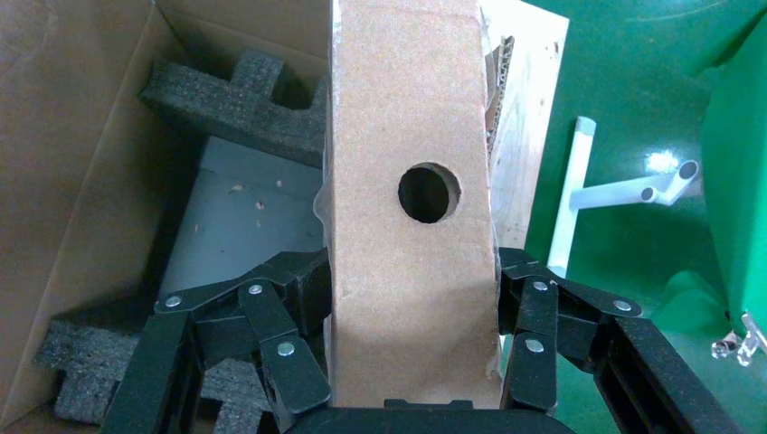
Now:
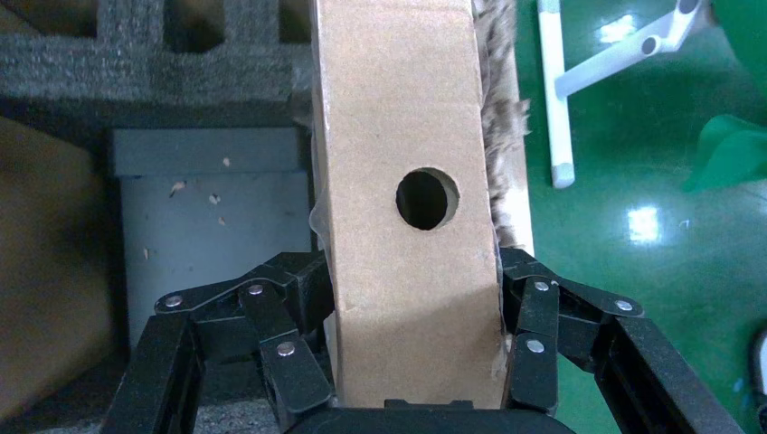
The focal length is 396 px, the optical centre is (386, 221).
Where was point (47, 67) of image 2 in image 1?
[193, 91]
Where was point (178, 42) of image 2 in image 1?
[279, 98]
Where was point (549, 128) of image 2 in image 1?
[554, 232]
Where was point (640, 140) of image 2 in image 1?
[634, 269]
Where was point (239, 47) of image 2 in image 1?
[319, 114]
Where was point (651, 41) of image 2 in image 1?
[649, 190]
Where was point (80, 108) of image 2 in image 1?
[200, 120]
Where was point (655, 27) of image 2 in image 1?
[657, 180]
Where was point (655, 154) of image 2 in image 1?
[644, 285]
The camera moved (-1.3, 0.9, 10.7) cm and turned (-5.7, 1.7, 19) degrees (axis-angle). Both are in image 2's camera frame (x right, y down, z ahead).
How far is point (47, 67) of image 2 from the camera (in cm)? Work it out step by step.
In image 1: (193, 91)
Lens distortion: small
Without the rotation = (193, 91) rotated by (5.7, -1.7, -19) degrees = (132, 120)
Disparity in x = 132 - 47 = 85 px
Pixels from centre = 132 - 386 = -254 px
Depth = (focal length · move right - pixels from centre · move ahead) / disparity = (396 · (-1.3) - (-254) · 10.7) / 85 = (-514.8 - (-2717.8)) / 85 = 2203 / 85 = 25.9 cm
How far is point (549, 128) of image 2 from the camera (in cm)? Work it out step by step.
In image 1: (554, 232)
Lens distortion: small
Without the rotation = (554, 232) rotated by (5.7, -1.7, -19) degrees = (530, 140)
Disparity in x = 530 - 549 = -19 px
Pixels from centre = 530 - 386 = 144 px
Depth = (focal length · move right - pixels from centre · move ahead) / disparity = (396 · (-1.3) - 144 · 10.7) / (-19) = (-514.8 - 1540.8) / (-19) = -2055.6 / (-19) = 108.2 cm
